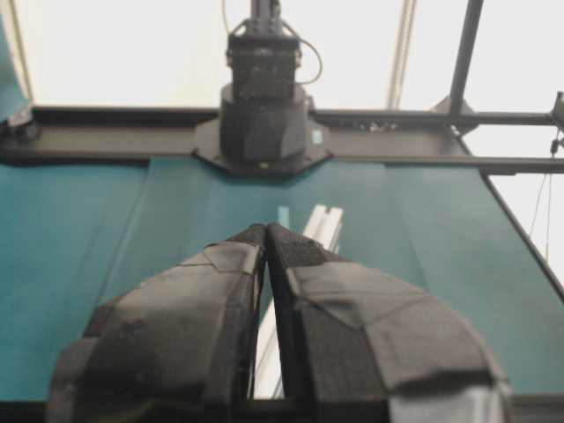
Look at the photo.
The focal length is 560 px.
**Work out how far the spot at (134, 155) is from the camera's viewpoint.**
~0.751 m.

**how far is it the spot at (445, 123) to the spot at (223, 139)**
~0.356 m.

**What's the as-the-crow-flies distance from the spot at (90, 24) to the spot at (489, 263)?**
~0.819 m.

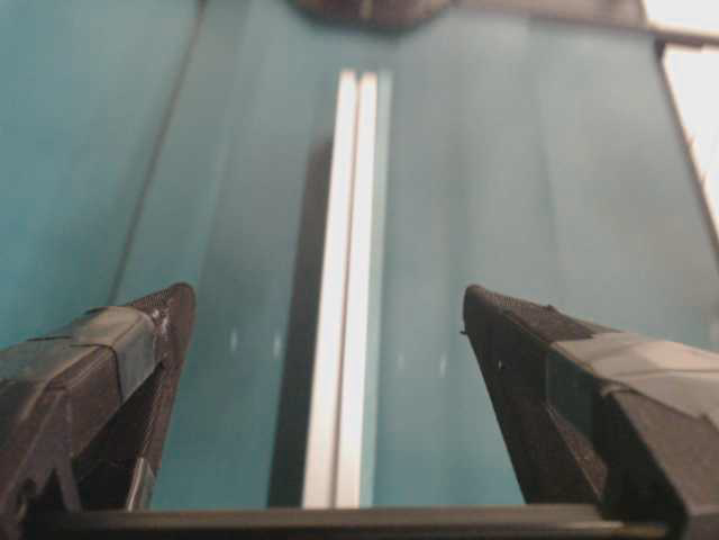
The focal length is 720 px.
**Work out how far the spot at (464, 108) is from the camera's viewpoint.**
~0.640 m.

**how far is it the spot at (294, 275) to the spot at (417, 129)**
~0.191 m.

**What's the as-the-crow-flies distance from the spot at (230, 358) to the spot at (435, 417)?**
~0.137 m.

